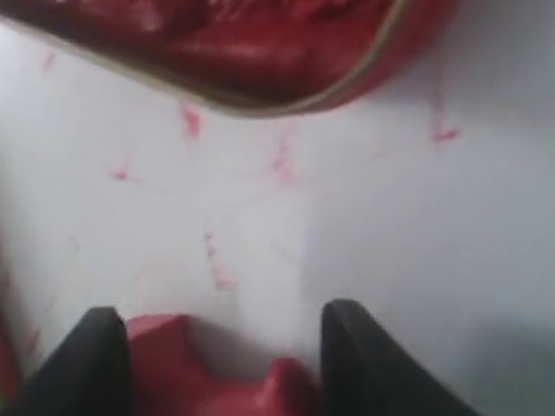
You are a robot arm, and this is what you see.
Prompt: Please tell me the depth of point (102,72) as seen from the camera.
Response: Roughly 6.1 inches.

Prompt: Would point (355,415) be farther from the viewpoint than point (531,307)? Yes or no?
Response: No.

Prompt: Depth of point (90,374) from the viewer?
Response: Roughly 3.6 inches.

Prompt: Could you work out the distance between point (90,374) and point (82,401)?
Response: Roughly 0.2 inches.

Prompt: Compute the norm of the vector from point (24,161) to point (358,155).
Response: Roughly 3.4 inches.

Prompt: Point (102,72) and point (355,415): distance?
Response: Roughly 3.9 inches.

Prompt: Tell me which of point (82,401) and point (24,161) is more distant from the lens.
Response: Point (24,161).

